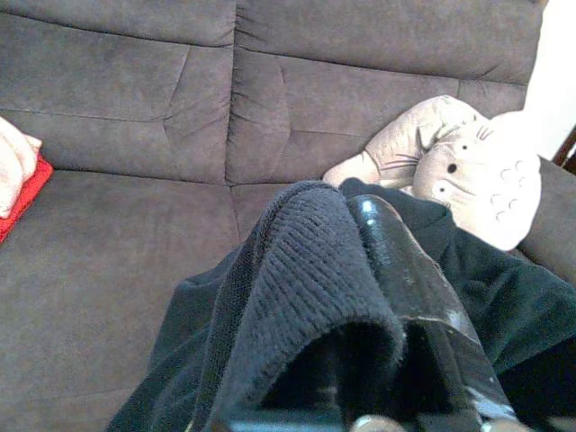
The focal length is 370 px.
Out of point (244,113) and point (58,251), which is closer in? Point (58,251).
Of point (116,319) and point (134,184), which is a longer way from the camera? Point (134,184).
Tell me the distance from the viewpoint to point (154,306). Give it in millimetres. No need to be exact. About 574 mm.
